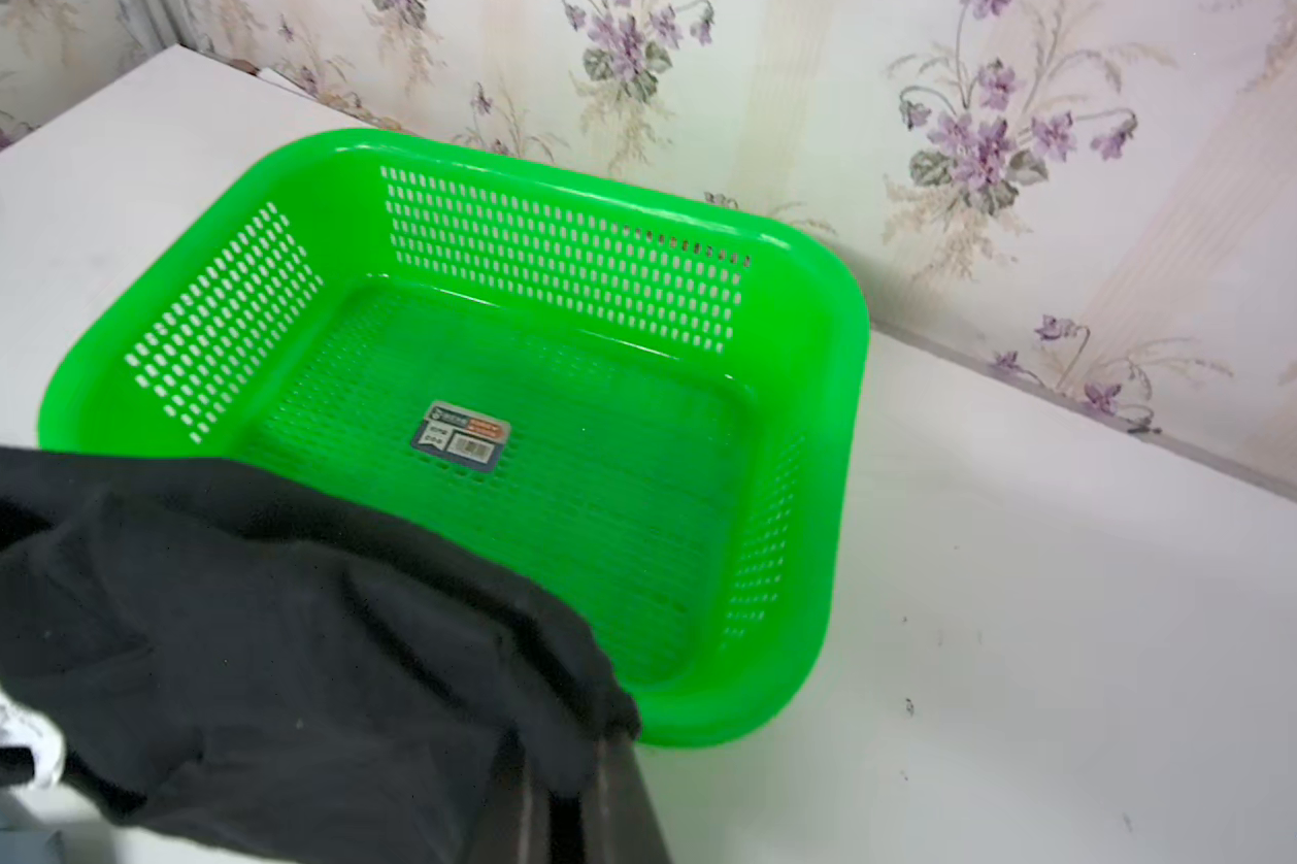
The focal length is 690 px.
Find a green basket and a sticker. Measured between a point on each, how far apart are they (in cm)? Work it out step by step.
Green basket: at (395, 273), depth ~ 50.0 cm
Sticker: at (464, 436), depth ~ 42.2 cm
Offset across the image ~ 11.8 cm
Depth offset = 50.0 - 42.2 = 7.8 cm
Straight-line distance = sqrt(offset across the image**2 + depth offset**2) = sqrt(11.8**2 + 7.8**2) = 14.1 cm
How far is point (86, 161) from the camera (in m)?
0.606
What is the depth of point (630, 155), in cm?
53.3
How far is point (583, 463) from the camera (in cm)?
41.0
